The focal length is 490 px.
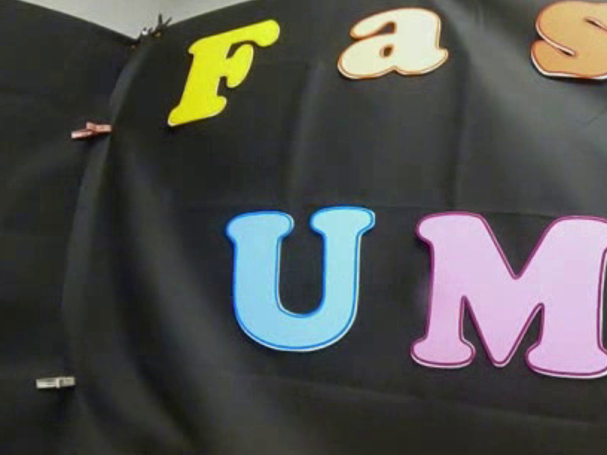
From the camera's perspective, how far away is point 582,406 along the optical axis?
2.223 ft

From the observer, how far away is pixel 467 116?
0.902 m

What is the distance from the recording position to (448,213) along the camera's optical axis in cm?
87.2

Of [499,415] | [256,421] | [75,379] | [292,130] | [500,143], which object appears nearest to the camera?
[499,415]

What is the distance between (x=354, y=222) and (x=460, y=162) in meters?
0.239

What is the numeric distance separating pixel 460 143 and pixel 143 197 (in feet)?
2.679

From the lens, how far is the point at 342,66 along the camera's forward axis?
107.3cm

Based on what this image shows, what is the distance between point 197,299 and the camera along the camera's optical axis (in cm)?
111.9

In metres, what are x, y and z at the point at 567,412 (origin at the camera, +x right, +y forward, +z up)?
(0.447, 0.687, -0.357)

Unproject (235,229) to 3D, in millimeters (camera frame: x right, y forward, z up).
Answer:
(-152, 1098, 0)

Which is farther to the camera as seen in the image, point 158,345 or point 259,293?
point 158,345

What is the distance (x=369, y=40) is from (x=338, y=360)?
0.809m

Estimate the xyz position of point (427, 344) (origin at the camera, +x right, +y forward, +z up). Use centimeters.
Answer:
(22.2, 83.5, -24.1)

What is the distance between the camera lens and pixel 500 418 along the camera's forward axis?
0.741 metres

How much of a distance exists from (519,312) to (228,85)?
955 mm

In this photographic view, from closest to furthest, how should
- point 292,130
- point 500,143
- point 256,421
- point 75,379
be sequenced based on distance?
point 500,143, point 256,421, point 292,130, point 75,379

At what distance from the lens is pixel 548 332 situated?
2.418ft

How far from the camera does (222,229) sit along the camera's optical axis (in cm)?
111.8

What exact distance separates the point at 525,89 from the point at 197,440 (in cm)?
112.6

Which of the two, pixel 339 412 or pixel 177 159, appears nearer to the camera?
pixel 339 412

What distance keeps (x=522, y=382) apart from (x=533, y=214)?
0.348 m

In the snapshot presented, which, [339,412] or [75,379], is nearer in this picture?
[339,412]

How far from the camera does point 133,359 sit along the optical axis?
120.4 centimetres
